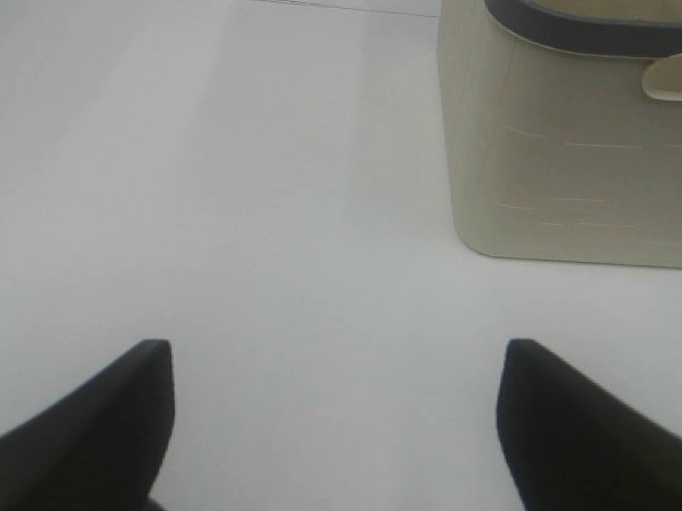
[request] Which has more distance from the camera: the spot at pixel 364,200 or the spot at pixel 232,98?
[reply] The spot at pixel 232,98
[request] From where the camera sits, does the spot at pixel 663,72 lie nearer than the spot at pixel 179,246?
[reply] Yes
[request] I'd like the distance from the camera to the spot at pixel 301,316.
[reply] 0.413 m
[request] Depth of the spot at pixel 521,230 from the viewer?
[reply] 0.416 m
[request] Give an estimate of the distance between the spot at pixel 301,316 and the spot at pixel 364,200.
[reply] 0.126 m
